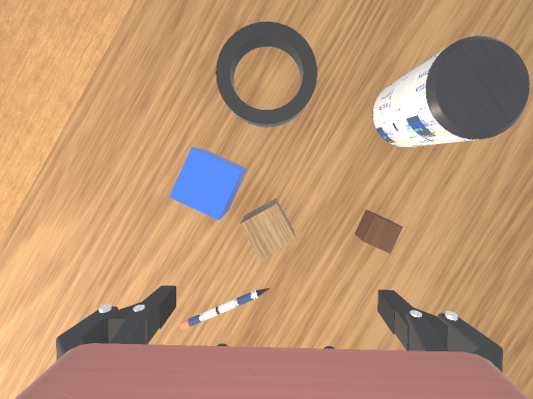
Distance the end effector must still advance to come level with the pen (inches)? No need to be exact. Answer in JSON.

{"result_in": 6}

Hand frame: the cube at (x=207, y=182)'s up/down offset from the tool axis (inches)? No need to be exact. Answer in JSON. Use signs: + is up.

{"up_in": 2}

To get the tool pointing straight at the can, which way do I go and by how much (inches)? No need to be exact. Answer in JSON. Use signs: + is left and up.

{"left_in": -5, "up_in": 5}

Find the gripper-frame vertical offset from the pointing axis to the pen. I need it in inches. No need to be exact. Answer in JSON. Use signs: + is up.

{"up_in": -4}

In end-effector terms, how much left/right and up/down until the tool tip points at the cube at (x=377, y=231) (inches)? No need to be exact. Answer in JSON. Positive means left and up.

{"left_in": -4, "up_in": 0}

